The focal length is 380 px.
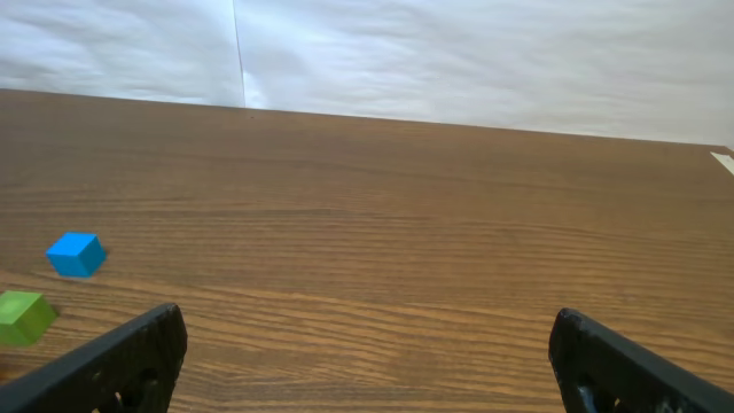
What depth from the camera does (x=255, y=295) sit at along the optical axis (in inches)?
12.16

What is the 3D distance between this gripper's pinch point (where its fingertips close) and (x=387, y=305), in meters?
0.214

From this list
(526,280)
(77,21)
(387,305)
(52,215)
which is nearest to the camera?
(387,305)

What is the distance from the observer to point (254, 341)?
0.900ft

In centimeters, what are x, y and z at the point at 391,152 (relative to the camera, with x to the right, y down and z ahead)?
(3.7, -8.2, 52.5)

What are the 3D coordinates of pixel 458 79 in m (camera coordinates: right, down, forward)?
(0.142, -0.201, 0.576)

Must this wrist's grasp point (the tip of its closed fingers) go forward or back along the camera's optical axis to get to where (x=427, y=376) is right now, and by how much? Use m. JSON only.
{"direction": "forward", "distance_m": 0.160}

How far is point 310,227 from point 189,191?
0.154m

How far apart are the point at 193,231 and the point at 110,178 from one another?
0.510 ft

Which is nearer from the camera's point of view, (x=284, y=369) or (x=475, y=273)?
(x=284, y=369)

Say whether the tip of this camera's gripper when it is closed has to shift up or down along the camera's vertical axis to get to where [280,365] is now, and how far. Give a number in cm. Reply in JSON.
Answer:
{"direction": "down", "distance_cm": 7.7}

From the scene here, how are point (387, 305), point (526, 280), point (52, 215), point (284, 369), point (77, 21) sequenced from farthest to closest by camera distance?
point (77, 21)
point (52, 215)
point (526, 280)
point (387, 305)
point (284, 369)

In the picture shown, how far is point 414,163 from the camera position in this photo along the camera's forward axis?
502 millimetres

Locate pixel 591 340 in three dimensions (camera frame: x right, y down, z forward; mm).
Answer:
(49, 28, 82)

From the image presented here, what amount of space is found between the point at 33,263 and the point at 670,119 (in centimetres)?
83.4

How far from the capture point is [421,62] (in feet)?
1.853

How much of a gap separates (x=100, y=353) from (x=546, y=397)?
0.269 meters

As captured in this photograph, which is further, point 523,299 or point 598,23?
point 598,23

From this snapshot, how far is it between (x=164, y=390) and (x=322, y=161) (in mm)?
420

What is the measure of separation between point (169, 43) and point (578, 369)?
0.671 metres

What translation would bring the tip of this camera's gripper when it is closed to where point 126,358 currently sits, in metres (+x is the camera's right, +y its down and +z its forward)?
(-0.049, 0.000, -0.024)

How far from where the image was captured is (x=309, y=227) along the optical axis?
384 millimetres

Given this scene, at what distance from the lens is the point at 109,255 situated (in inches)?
13.31

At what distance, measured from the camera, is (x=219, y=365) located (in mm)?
258

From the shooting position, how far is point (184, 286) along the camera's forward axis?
31.4 centimetres

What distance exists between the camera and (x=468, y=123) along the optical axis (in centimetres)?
61.5
